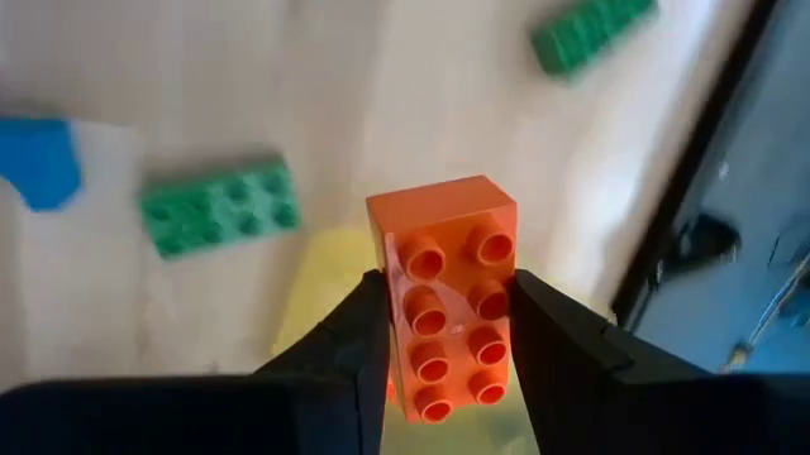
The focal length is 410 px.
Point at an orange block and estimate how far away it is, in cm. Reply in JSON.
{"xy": [446, 293], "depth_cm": 9.5}
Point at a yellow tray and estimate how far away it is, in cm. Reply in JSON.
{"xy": [332, 285], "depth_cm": 24.1}
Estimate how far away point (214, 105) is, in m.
0.183
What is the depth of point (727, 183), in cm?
31.2
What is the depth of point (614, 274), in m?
0.330
